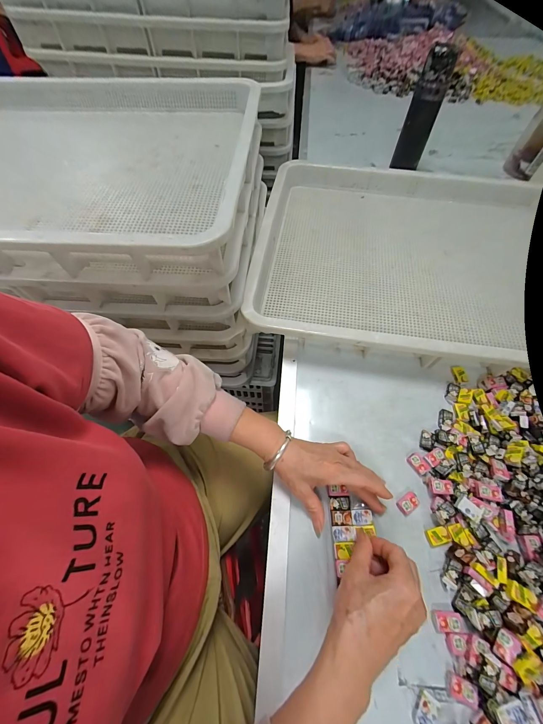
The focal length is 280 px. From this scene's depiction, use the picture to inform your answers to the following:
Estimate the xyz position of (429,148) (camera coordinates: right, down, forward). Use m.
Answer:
(0.479, -0.645, 0.847)

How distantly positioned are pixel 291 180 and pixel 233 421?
606 millimetres

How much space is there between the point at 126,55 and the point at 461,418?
40.88 inches

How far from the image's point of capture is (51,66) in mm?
660

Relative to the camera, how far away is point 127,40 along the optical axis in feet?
2.065

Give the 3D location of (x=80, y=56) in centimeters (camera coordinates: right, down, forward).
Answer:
(-42.8, -68.6, 62.9)

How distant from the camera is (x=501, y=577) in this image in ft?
1.028

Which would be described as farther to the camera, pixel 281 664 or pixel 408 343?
pixel 408 343

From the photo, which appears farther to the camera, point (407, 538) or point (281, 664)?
point (407, 538)

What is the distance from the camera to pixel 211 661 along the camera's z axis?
1.187 ft

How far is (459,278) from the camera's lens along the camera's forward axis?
51.3 centimetres

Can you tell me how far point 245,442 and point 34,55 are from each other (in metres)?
1.001

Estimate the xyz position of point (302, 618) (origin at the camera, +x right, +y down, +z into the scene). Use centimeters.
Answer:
(3.4, 28.1, 30.8)

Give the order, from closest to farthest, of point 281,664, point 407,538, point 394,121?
point 281,664 → point 407,538 → point 394,121

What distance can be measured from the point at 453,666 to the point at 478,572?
0.306 ft

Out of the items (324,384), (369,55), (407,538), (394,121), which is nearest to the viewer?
(407,538)

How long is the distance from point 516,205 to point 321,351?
59.8 cm

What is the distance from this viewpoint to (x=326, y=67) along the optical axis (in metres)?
1.242

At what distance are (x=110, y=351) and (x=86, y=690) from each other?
9.36 inches

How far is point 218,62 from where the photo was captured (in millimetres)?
664

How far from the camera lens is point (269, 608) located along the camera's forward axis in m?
0.312

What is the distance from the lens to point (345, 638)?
0.227 metres
